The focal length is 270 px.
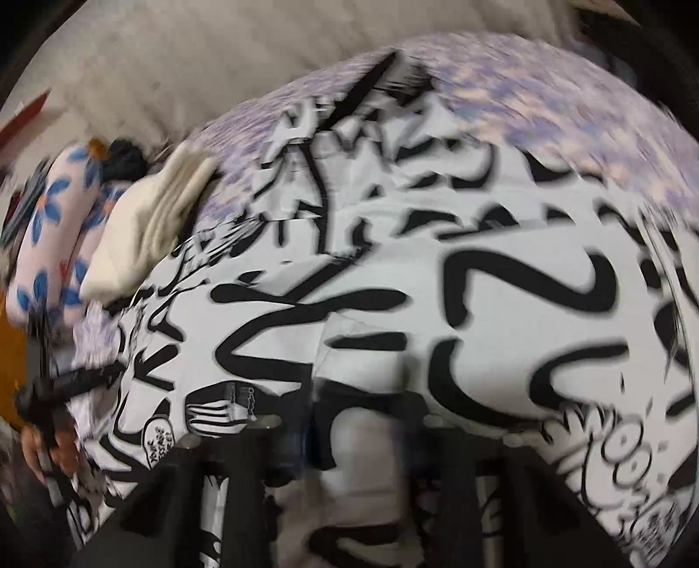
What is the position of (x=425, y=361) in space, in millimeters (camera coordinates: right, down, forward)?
(36, 29, 123)

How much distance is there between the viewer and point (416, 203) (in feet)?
0.634

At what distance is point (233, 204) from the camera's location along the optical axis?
0.328 m

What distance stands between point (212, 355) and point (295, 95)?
69.2 cm

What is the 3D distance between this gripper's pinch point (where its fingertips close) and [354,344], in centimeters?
1.5

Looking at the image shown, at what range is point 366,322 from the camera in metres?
0.147

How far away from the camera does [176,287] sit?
252mm

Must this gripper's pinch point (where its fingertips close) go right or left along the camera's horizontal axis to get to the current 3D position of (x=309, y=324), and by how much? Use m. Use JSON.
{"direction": "left", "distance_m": 0.026}

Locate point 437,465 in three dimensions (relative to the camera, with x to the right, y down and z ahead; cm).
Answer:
(2.4, 4.6, 6.2)

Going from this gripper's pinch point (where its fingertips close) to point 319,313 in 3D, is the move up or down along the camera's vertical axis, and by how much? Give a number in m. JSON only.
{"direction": "up", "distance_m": 0.028}

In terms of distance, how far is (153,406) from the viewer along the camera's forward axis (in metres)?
0.173

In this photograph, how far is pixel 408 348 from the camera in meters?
0.129

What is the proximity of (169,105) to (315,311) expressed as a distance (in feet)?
4.684

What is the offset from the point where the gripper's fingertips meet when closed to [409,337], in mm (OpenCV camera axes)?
(29, -18, 3)

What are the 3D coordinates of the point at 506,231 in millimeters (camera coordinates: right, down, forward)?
(98, -44, 144)

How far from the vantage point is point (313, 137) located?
0.695 ft

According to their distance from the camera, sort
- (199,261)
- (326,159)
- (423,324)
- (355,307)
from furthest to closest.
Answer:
(199,261), (326,159), (355,307), (423,324)

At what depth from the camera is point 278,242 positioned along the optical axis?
0.230 metres

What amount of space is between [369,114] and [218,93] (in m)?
1.183

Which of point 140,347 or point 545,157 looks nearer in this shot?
point 545,157

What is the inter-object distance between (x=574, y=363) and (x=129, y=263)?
1.543 ft

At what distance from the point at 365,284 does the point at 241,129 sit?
2.084 ft

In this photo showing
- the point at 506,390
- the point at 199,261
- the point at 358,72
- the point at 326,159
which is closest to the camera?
the point at 506,390

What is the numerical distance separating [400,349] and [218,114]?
1.432 m

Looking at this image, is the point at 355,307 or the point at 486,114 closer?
the point at 355,307

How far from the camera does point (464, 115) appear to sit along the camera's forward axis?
23.9cm

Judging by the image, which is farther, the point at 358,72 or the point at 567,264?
the point at 358,72
